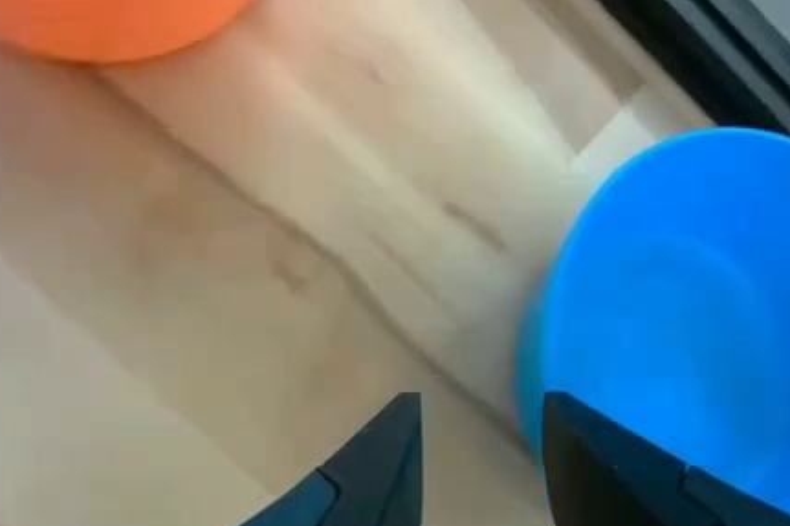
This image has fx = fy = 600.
Would the gripper still be short of the blue mini bowl at (x=756, y=327) after advancing 130 millimeters in the direction it points?

No

Is the blue mini bowl at (x=756, y=327) sitting left or right of the fingertips?

Right

